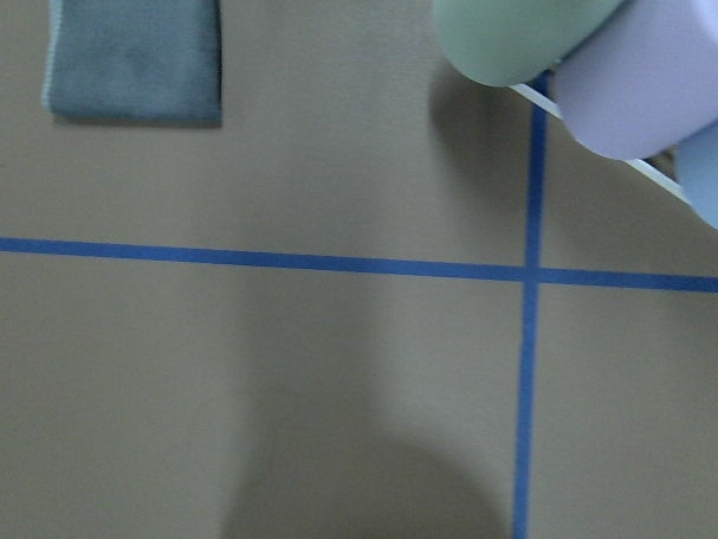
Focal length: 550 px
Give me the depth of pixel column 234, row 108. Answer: The camera depth at pixel column 234, row 108 is 38.1 cm.
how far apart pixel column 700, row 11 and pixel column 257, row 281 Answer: Pixel column 700, row 11 and pixel column 257, row 281 are 28.6 cm apart.
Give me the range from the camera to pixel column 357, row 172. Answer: Measured from the camera, pixel column 357, row 172 is 37.3 cm away.
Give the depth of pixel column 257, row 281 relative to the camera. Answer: Pixel column 257, row 281 appears at a camera distance of 38.0 cm.
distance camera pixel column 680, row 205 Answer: The z-distance from the camera to pixel column 680, row 205 is 35.4 cm.
